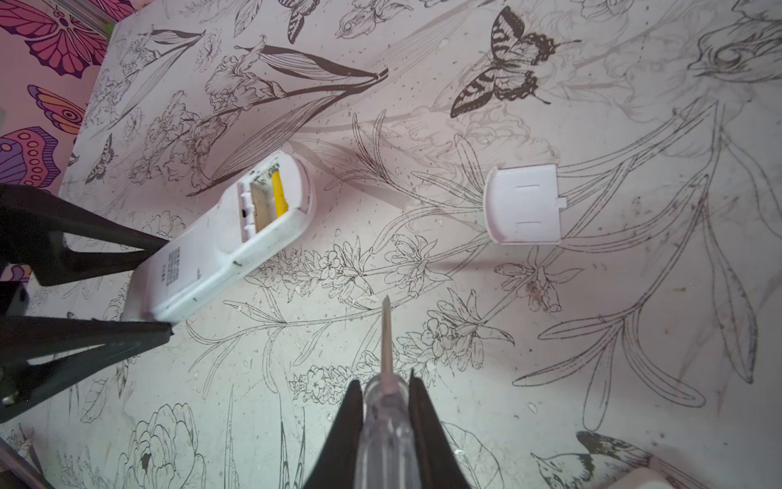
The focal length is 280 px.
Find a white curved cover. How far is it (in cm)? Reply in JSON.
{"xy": [522, 206], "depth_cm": 17.8}
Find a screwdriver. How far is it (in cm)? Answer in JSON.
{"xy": [383, 436], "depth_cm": 6.8}
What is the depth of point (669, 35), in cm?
16.7
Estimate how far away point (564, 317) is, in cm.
15.8
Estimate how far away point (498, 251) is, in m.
0.180
